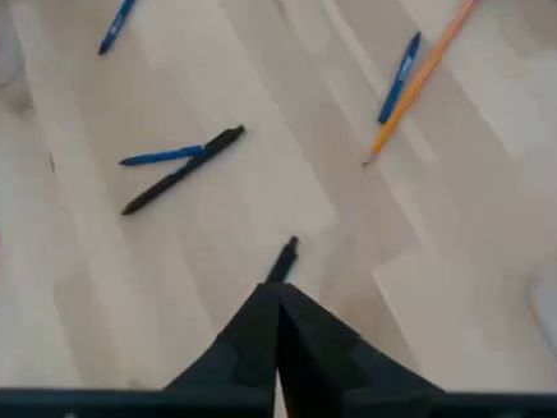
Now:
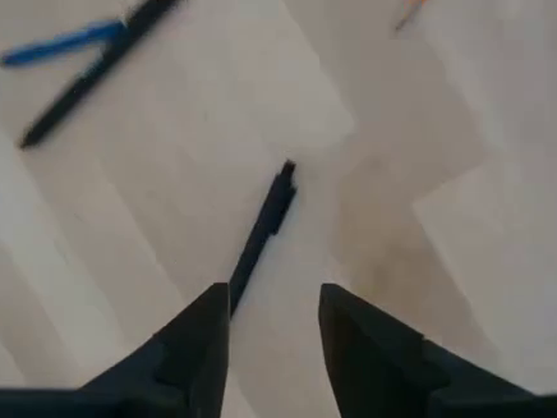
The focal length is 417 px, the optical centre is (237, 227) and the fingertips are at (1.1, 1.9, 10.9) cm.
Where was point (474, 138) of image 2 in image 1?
[408, 233]
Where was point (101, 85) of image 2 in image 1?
[183, 181]
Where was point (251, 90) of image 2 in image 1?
[274, 193]
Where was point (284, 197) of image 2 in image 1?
[289, 258]
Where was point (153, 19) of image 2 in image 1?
[223, 147]
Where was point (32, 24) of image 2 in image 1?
[148, 144]
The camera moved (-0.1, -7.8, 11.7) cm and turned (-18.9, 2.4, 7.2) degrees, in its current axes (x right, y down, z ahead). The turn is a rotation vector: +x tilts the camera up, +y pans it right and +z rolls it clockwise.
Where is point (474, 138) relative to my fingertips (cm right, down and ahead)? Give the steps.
In image 1: (408, 233)
Lens distortion: small
With the camera's turn undone = (408, 233) rotated by (18.9, -2.4, -7.2) degrees = (388, 70)
Shift in x = 388 - 474 = -86 px
Pixels from centre = 388 - 237 = 151 px
Depth = (focal length × move right - pixels from centre × move ahead) / shift = (417 × (-0.1) - 151 × 11.7) / (-86) = (-41.7 - 1766.7) / (-86) = -1808.4 / (-86) = 21.0 cm
Right of the camera ≈ 12.1 cm
Down from the camera ≈ -4.5 cm
Offset = (right, down, depth) - fingertips = (12.1, -4.5, 21.0) - (1.1, 1.9, 10.9) = (11.0, -6.4, 10.1) cm
Between the fingers? no
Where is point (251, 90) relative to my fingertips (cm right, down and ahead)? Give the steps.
In image 1: (274, 193)
Lens distortion: small
With the camera's turn undone = (274, 193) rotated by (18.9, -2.4, -7.2) degrees = (245, 42)
Shift in y = 42 - 90 = -48 px
Pixels from centre = 42 - 227 = -185 px
Depth = (focal length × move down - pixels from centre × move ahead) / shift = (417 × (-7.8) - (-185) × 11.7) / (-48) = (-3252.6 - (-2164.5)) / (-48) = -1088.1 / (-48) = 22.7 cm
Right of the camera = (x - centre x) × depth / focal length = (251 - 237) × 22.7 / 417 = 0.8 cm
Down from the camera = (y - centre y) × depth / focal length = (90 - 227) × 22.7 / 417 = -7.5 cm
Offset = (right, down, depth) - fingertips = (0.8, -7.5, 22.7) - (1.1, 1.9, 10.9) = (-0.3, -9.4, 11.8) cm
Between the fingers? no
